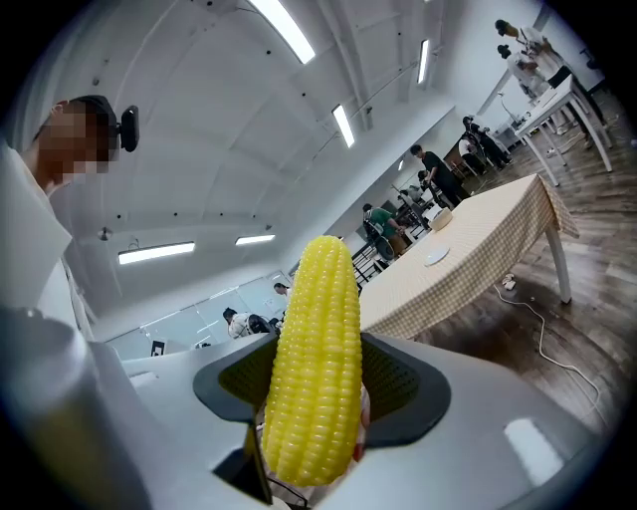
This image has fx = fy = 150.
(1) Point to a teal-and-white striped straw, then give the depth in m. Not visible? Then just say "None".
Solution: None
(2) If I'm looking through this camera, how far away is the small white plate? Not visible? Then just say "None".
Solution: Looks like 0.63 m.
